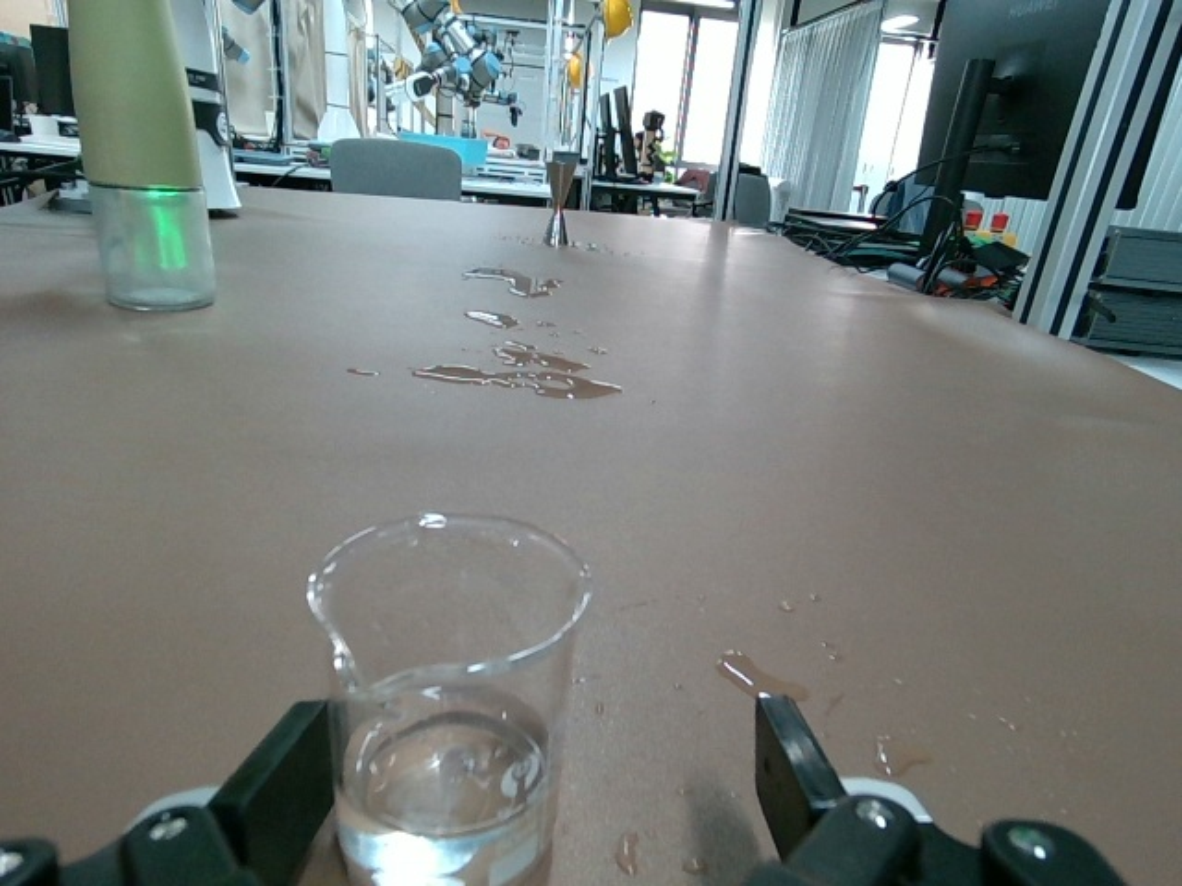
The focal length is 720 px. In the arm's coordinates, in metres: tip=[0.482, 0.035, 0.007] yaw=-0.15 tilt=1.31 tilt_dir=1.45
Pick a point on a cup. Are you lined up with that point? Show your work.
Cup: at (449, 613)
Spot straight below the gripper: (548, 706)
Gap right in the picture ≈ -0.017 m
Gap up in the picture ≈ 0.000 m
Picture right, in the arm's axes = (cos(yaw), sin(yaw)) = (cos(-0.15), sin(-0.15)) = (0.989, -0.149)
Picture up, in the arm's axes = (-sin(yaw), cos(yaw)) = (0.149, 0.989)
Move = gap right × picture right + gap up × picture up = -0.017 × (0.989, -0.149) + 0.000 × (0.149, 0.989) = (-0.017, 0.003) m
Goal = tip + move = (0.482, 0.035) + (-0.017, 0.003) = (0.465, 0.038) m
Distance to move = √((-0.017)² + 0.003²) = 0.017 m
Lined up (within 0.02 m)? 0.017 < 0.02, so yes
